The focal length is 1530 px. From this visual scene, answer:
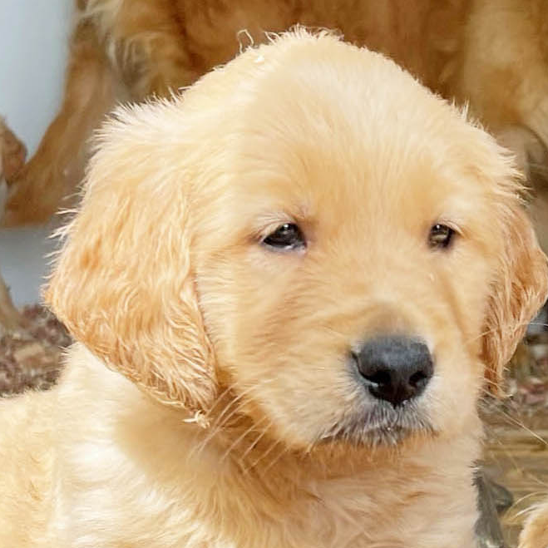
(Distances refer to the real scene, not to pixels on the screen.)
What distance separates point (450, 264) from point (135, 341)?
286 millimetres

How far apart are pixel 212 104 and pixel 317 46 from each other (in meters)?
0.12

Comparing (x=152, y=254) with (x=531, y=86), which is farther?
(x=531, y=86)

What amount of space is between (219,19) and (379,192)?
11.4 ft

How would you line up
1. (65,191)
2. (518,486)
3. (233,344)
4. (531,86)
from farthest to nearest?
(65,191), (531,86), (518,486), (233,344)

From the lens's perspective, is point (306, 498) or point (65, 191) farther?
point (65, 191)

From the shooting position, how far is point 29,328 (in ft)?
17.2

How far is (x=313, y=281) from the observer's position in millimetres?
1284

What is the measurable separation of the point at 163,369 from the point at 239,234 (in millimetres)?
133

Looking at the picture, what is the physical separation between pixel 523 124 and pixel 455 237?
10.0ft

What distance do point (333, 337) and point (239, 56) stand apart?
1.17ft

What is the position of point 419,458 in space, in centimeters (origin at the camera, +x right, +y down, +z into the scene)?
(13, 17, 141)

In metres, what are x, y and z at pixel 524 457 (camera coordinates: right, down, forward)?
(0.53, 0.39, 3.28)

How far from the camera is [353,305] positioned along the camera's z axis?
4.13 feet

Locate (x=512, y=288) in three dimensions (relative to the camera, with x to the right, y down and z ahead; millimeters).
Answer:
(223, 14, 1435)

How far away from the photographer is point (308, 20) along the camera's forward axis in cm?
473

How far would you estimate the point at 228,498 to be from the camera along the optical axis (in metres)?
1.38

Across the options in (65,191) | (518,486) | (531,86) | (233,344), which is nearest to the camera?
(233,344)

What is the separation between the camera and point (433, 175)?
1.34 meters

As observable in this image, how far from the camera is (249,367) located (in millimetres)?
1294

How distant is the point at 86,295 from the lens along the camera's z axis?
53.2 inches

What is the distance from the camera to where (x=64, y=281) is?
1361 millimetres

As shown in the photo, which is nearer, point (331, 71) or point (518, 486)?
point (331, 71)
